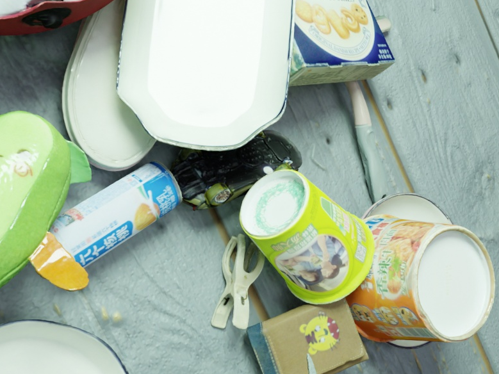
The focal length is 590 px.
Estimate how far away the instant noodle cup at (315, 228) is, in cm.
61.2
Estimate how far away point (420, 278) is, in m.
0.60
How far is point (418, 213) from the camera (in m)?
0.72
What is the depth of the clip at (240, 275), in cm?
63.0
